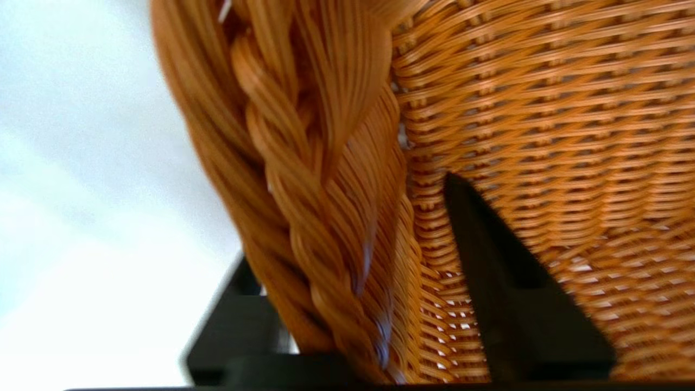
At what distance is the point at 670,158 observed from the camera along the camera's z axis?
0.148 m

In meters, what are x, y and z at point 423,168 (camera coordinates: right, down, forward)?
(0.028, -0.013, 0.138)

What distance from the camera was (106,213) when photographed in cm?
13.9

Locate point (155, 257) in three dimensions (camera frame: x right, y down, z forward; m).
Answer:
(-0.088, 0.025, 0.154)

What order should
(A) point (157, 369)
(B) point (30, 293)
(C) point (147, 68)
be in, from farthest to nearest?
1. (A) point (157, 369)
2. (B) point (30, 293)
3. (C) point (147, 68)

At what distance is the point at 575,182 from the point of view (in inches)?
5.84

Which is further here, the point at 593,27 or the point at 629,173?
the point at 629,173

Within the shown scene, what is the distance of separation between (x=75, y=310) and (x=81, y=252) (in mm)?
38

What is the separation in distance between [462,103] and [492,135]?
1.9 cm

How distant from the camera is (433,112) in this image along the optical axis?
127 millimetres

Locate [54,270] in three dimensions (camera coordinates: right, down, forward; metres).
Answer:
(-0.129, 0.030, 0.150)

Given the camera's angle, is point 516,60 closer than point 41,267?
Yes

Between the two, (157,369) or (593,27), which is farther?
(157,369)

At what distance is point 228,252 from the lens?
0.158 meters

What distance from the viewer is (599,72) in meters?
0.125

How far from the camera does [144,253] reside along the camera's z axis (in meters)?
0.152

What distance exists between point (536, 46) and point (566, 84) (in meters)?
0.019

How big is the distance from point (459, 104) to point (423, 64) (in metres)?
0.020

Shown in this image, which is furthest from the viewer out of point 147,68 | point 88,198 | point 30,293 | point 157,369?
point 157,369

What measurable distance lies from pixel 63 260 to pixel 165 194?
0.058 metres

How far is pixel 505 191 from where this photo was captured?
0.148 meters

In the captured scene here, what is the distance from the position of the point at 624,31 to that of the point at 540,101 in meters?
0.033

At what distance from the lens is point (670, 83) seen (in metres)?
0.130
